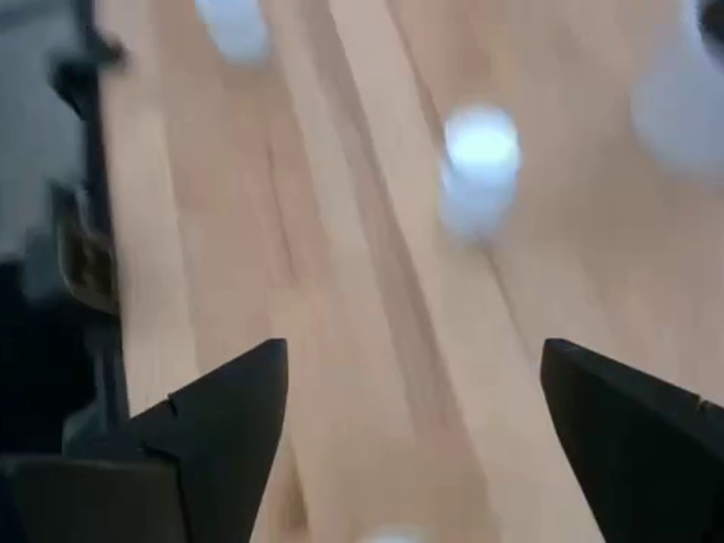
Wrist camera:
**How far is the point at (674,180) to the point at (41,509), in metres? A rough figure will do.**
Close to 0.35 m.

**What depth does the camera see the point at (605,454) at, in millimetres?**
Close to 81 mm.

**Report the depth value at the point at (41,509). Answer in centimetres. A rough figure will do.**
Close to 4 cm.

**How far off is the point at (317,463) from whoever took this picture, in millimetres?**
That's 266 mm.

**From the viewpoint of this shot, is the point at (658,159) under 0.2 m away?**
no

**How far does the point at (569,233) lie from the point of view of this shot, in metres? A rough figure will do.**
Close to 0.29 m.

